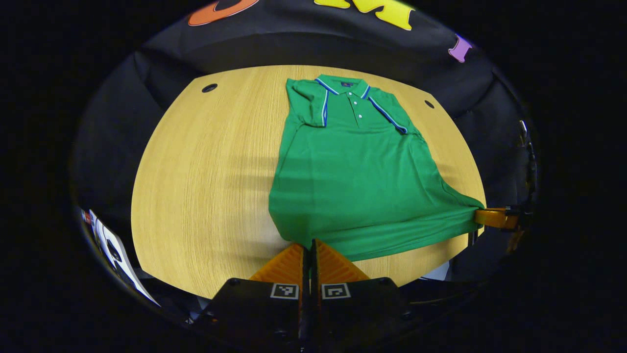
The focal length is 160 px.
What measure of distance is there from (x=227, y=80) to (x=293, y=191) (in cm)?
52.4

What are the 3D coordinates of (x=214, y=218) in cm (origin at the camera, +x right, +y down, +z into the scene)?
(-16.3, 7.3, 22.0)

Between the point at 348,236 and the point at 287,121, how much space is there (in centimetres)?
28.0

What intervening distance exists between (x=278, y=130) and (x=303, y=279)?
30.4cm

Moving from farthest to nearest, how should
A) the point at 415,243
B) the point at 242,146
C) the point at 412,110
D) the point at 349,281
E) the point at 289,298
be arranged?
the point at 412,110, the point at 242,146, the point at 415,243, the point at 349,281, the point at 289,298

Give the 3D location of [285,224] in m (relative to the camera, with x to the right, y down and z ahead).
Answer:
(-0.040, 0.077, 0.232)

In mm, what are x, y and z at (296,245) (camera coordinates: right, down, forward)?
(-15, 71, 138)

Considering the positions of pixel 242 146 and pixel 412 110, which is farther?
pixel 412 110

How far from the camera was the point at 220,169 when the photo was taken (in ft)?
0.842

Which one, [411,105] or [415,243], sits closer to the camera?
[415,243]

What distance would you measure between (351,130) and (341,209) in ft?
0.631

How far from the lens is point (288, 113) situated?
0.334 metres

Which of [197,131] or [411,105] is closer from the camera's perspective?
[197,131]

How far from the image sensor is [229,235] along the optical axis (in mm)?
215

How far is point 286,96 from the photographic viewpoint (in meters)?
0.360

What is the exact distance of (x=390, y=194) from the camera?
0.860 ft

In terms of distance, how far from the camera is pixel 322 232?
227 millimetres

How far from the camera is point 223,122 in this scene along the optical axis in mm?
307

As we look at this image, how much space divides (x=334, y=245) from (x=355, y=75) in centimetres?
61.1

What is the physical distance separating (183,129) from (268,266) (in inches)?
16.62

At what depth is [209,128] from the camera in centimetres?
29.5

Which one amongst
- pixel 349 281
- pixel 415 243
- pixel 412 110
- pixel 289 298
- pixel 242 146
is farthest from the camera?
pixel 412 110

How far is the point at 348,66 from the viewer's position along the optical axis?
16.74 inches
